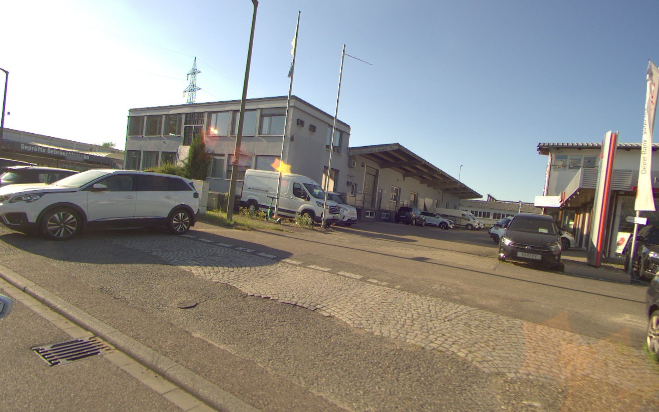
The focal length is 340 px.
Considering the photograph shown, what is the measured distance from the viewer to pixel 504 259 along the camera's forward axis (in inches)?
440

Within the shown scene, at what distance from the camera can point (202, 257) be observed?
7.30 m

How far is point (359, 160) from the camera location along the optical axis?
31.0 metres

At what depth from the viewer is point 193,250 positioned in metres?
7.89

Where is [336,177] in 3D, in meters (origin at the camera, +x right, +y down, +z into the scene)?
(0.49, -3.00, 28.13)

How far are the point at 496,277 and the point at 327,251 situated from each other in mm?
4391

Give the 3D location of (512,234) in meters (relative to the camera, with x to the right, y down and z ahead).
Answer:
(5.99, 0.61, 11.16)

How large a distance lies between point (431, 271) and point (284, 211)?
34.6 feet

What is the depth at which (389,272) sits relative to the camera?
25.2ft

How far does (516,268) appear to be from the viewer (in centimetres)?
1037

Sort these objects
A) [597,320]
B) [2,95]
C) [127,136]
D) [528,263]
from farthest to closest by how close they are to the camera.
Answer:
[127,136] → [2,95] → [528,263] → [597,320]

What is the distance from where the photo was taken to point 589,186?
1314 cm

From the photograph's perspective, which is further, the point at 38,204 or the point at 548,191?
the point at 548,191

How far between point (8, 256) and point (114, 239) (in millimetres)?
2413

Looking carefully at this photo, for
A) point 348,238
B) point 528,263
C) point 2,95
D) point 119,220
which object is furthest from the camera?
point 2,95

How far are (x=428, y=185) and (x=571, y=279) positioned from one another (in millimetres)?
41824

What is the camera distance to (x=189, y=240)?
921cm

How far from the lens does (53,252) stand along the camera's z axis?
6383 mm

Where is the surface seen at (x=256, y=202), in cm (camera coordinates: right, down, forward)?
(-413, -67, 1887)

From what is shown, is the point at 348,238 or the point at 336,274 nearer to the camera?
the point at 336,274

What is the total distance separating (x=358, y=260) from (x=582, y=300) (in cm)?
482

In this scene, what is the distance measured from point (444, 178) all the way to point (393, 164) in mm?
14001

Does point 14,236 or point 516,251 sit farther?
point 516,251
